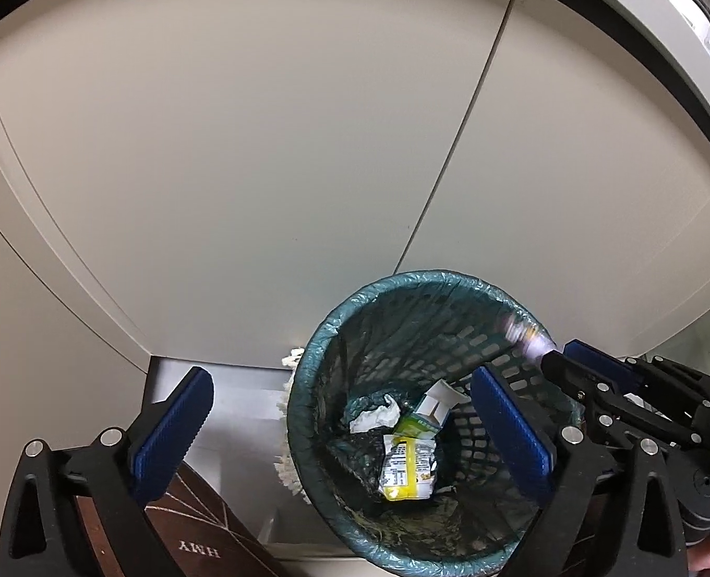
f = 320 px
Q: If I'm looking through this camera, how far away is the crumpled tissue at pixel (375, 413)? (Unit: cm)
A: Around 45.2 cm.
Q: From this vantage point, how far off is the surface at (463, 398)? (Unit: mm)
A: Around 406 mm.
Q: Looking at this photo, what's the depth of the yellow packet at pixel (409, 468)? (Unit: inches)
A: Around 15.4 in.
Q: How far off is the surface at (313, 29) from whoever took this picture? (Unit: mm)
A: Around 132 mm.
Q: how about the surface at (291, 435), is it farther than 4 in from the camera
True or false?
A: True.
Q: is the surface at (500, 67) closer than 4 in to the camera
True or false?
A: False.
